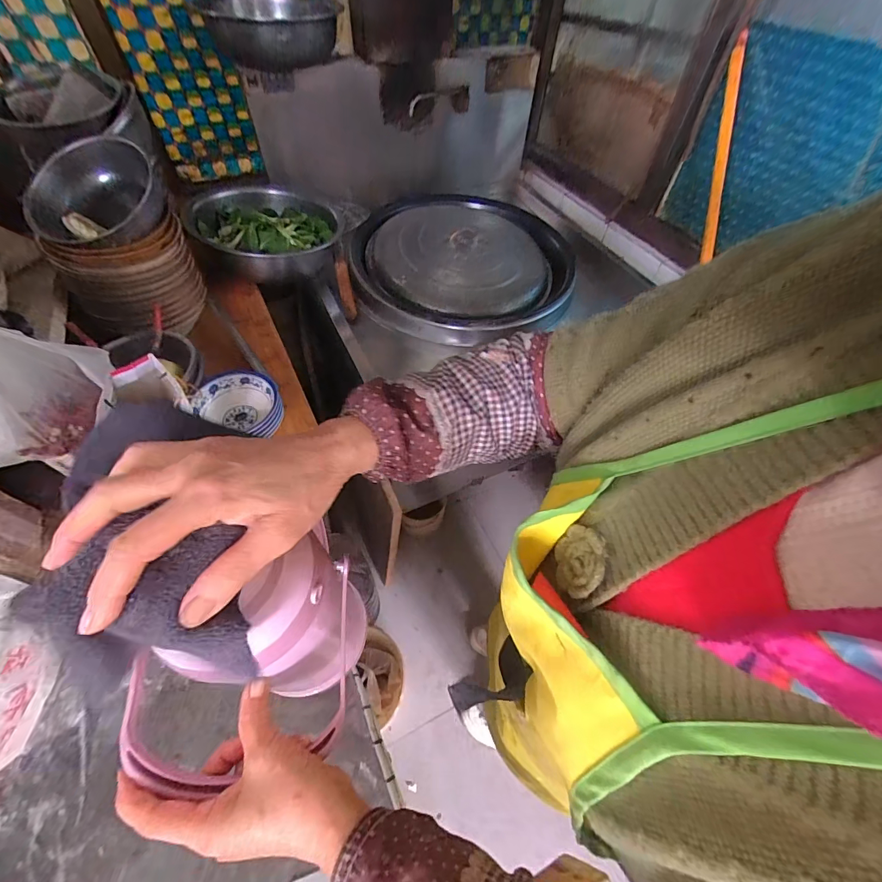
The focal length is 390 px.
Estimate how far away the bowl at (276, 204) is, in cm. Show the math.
Edge pixels: (184, 208), (333, 258)
Physical size: about 41.8 cm
Apparent size = sqrt((333 - 184)^2 + (258 - 208)^2) = 157 px
Distance from the camera = focal length * physical size / apparent size = 390 * 41.8 / 157 = 103.8 cm
